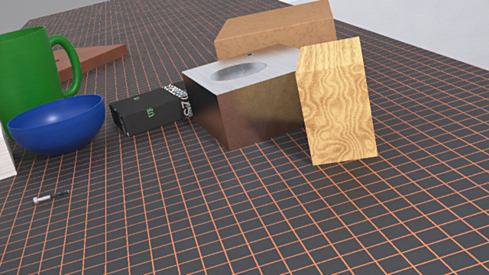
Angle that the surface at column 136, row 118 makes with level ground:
90 deg
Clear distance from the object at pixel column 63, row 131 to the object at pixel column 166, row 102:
0.4 inches
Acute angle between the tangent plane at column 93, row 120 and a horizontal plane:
78 deg
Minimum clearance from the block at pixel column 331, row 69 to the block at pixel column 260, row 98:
0.3 inches
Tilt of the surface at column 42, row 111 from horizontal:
85 deg
